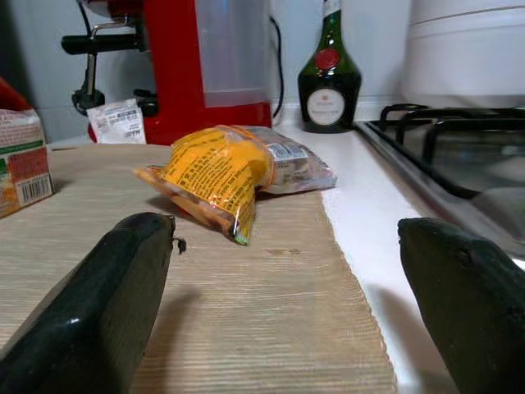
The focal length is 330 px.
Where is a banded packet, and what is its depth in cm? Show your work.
Location: (26, 184)
Edges: (26, 110), (26, 206)
Apparent size = 206 - 110 = 96 px
True size ~ 6.8 cm
Depth = focal length * true size / apparent size = 330 * 6.8 / 96 = 23.4 cm
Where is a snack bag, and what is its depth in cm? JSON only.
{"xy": [217, 167], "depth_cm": 19.7}
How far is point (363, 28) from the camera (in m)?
0.566
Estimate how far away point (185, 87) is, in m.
0.426
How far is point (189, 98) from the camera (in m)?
0.429
